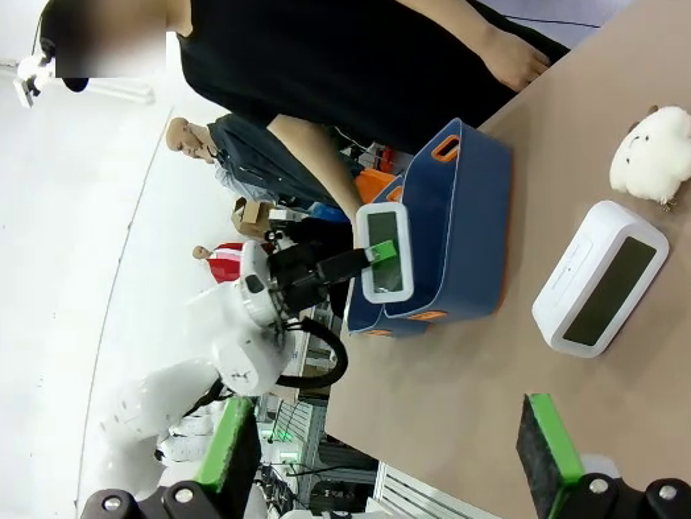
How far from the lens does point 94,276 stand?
4450 mm

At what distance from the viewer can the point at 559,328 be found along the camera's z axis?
14.81 inches

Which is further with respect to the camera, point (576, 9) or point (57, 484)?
point (57, 484)

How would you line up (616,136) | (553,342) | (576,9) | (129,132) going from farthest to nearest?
1. (129,132)
2. (576,9)
3. (616,136)
4. (553,342)

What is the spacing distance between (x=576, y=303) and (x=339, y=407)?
886 mm

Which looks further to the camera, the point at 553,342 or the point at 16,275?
the point at 16,275

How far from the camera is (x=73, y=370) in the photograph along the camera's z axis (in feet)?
13.715

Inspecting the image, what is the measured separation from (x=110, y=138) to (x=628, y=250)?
538.4 centimetres

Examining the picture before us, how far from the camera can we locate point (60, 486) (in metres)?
3.841

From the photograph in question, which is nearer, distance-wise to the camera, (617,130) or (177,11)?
(617,130)

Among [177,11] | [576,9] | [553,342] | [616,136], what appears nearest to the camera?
[553,342]

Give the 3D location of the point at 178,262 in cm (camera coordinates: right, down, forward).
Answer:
(-177.5, 2.0, 487.5)

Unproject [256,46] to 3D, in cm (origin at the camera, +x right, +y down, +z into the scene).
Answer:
(-16.4, -38.3, 79.7)

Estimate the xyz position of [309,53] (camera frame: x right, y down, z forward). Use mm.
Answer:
(-68, -368, 801)

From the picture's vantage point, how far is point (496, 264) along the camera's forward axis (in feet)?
1.948

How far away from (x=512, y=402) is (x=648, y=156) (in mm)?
313

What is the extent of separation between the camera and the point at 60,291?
427.7 cm

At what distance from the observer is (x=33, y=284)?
13.706 feet

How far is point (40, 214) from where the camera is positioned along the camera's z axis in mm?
4315

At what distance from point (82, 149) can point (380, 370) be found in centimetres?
489.9

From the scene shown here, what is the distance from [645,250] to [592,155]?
0.179 metres

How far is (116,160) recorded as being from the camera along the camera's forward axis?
4.722 metres

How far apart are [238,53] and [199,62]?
0.352 ft
